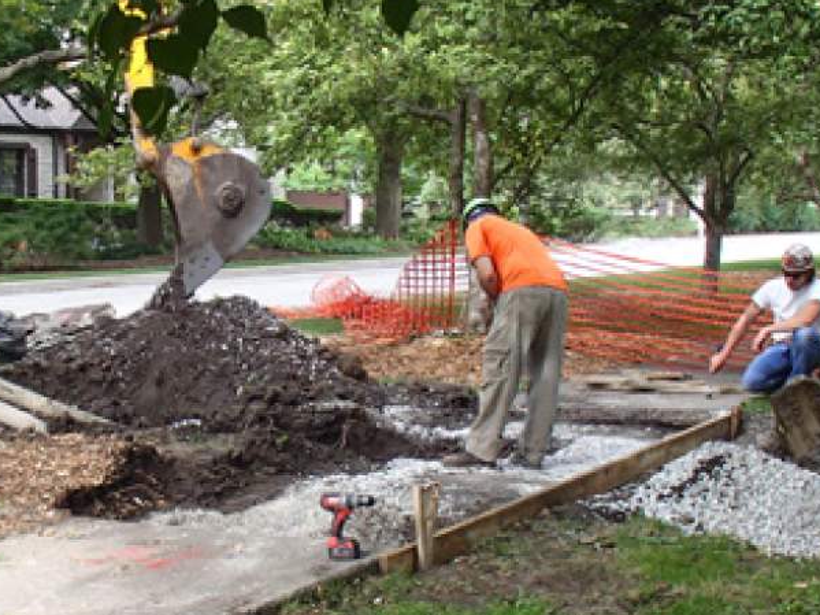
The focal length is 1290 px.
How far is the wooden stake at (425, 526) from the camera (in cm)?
566.0
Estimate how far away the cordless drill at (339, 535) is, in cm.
574.6
